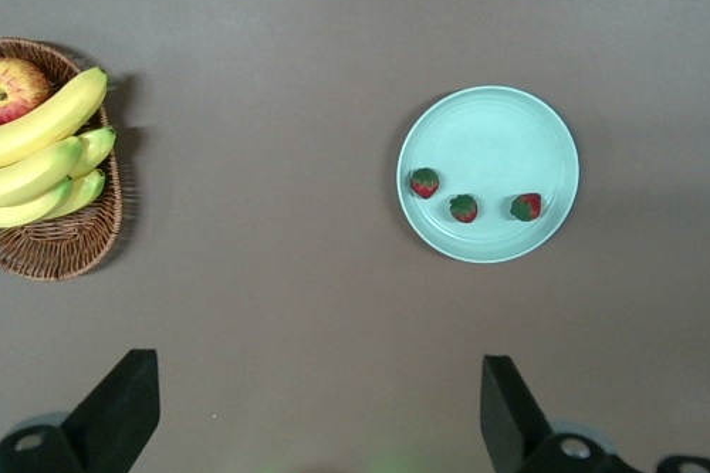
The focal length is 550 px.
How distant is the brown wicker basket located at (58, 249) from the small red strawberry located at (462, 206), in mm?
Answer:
483 millimeters
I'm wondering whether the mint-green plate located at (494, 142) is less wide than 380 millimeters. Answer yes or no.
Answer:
yes
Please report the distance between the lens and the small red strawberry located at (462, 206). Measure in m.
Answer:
0.611 meters
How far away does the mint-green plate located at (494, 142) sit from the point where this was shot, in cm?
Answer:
61.7 centimeters
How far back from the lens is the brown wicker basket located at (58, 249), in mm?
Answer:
662 millimeters
